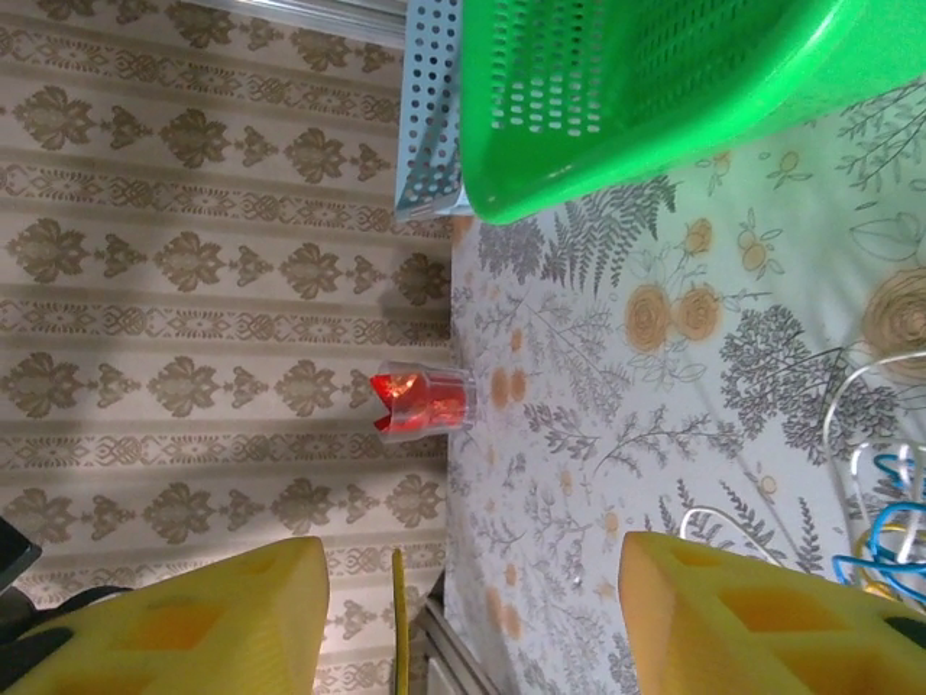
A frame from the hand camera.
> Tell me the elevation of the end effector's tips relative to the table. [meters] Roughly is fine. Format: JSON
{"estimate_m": 0.18}
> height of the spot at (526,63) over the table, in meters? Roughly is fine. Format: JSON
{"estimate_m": 0.06}
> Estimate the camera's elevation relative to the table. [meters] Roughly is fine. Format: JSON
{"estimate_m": 0.21}
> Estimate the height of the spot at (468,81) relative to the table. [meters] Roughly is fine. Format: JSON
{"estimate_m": 0.10}
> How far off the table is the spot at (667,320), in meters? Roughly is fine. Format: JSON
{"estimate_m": 0.00}
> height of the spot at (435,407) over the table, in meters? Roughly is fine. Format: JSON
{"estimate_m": 0.04}
